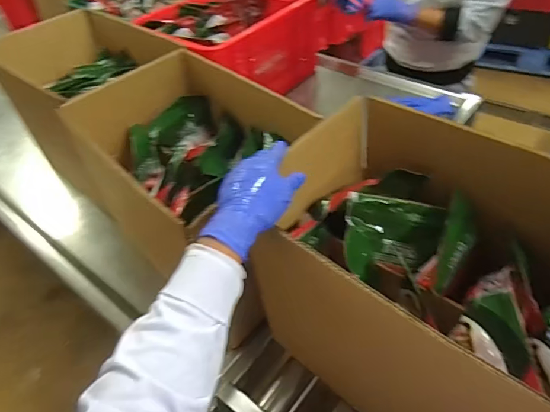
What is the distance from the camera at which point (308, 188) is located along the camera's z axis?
2.014 feet

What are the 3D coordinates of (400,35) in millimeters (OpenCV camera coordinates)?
(433, -585, 1407)

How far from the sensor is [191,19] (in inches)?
48.47

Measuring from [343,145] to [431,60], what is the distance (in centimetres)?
97.7

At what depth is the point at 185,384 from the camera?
0.345 meters

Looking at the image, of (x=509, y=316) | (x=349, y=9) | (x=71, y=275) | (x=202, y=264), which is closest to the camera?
(x=202, y=264)

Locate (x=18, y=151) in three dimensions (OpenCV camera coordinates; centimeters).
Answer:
(-75.9, -16.1, 123.9)

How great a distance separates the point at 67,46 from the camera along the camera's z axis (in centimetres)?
106.5

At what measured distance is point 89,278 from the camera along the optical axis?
828 millimetres

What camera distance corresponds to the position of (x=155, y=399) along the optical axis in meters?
0.335

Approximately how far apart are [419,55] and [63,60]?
3.630 feet

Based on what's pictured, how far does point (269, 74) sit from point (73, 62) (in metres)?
0.551

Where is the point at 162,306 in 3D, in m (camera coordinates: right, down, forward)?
(-0.100, 0.089, 0.367)

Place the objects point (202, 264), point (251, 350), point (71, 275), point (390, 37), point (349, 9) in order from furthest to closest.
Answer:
point (390, 37) → point (349, 9) → point (71, 275) → point (251, 350) → point (202, 264)

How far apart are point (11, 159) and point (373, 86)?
117.8cm

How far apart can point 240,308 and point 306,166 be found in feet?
1.059

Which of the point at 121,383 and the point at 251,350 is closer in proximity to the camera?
the point at 121,383

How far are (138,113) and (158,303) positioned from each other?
0.562m

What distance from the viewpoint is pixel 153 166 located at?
81.4 cm

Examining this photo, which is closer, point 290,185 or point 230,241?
point 230,241

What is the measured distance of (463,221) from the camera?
1.772 feet

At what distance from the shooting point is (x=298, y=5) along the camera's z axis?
123.8cm
